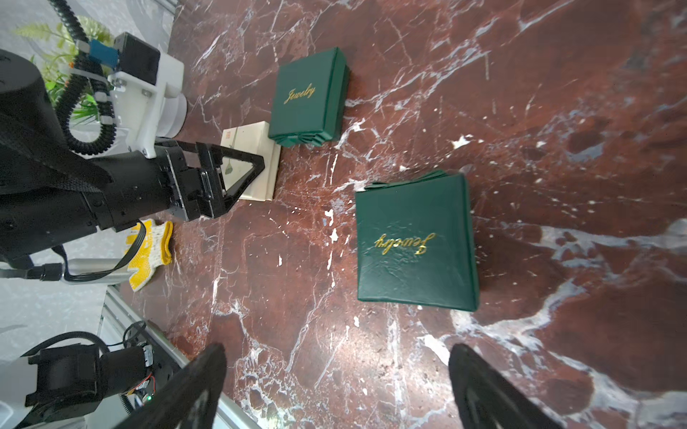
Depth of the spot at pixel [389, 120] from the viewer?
Approximately 9.6 inches.

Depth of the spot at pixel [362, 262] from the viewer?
Approximately 7.8 inches.

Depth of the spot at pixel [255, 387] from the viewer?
Approximately 11.6 inches.

